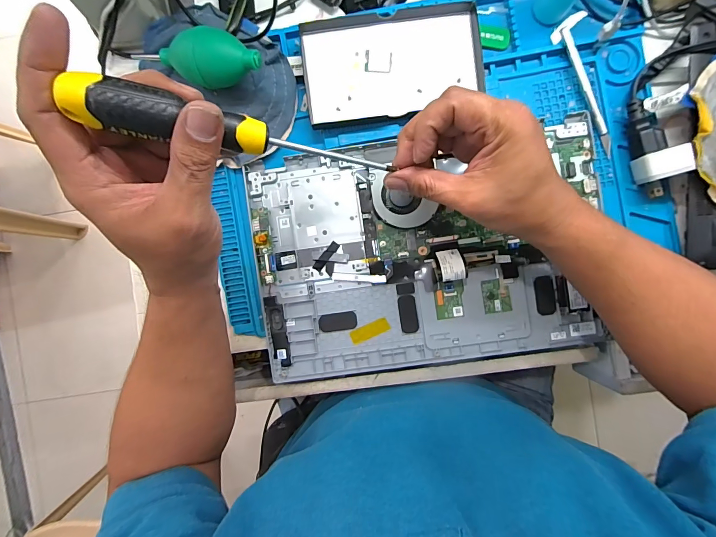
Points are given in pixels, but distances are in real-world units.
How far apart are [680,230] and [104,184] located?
0.499 metres

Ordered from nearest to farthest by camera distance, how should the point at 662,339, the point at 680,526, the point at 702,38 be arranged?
the point at 680,526 → the point at 662,339 → the point at 702,38

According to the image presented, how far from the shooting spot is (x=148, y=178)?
23.0 cm

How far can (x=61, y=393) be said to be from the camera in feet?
4.190

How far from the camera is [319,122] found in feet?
1.191

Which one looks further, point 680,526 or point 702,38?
point 702,38

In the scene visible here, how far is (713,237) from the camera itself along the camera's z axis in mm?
339

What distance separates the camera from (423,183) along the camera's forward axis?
262mm

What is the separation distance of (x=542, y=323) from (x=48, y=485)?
184.1cm

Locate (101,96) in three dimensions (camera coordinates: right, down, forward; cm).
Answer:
(-12.9, -8.7, 17.5)

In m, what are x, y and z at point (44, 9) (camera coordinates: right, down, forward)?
(-0.147, -0.121, 0.163)

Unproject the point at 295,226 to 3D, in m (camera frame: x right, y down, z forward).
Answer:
(-0.067, -0.045, 0.372)

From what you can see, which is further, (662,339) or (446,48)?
(446,48)

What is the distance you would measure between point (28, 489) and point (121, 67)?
169.1cm

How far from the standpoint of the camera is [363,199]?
368mm

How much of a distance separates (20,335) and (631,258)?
1.687m

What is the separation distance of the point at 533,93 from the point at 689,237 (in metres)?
0.212

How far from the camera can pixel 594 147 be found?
0.359 m

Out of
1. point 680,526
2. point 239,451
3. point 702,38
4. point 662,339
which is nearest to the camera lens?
point 680,526

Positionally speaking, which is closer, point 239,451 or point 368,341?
point 368,341

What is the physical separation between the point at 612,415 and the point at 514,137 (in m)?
1.189

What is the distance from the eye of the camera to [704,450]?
9.35 inches

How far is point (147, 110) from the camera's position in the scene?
0.184m
